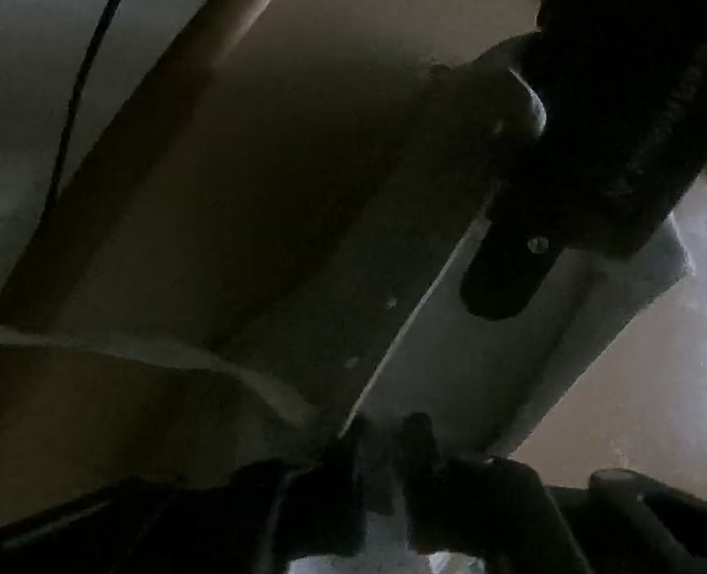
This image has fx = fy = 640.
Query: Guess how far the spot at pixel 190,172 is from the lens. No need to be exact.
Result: 8 inches
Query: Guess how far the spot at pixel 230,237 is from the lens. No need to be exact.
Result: 8 inches
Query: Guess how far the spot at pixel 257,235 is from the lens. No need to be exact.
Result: 8 inches
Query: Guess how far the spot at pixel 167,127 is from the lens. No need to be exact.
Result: 8 inches
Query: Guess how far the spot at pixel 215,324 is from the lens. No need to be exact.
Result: 8 inches
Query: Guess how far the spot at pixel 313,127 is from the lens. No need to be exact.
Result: 9 inches
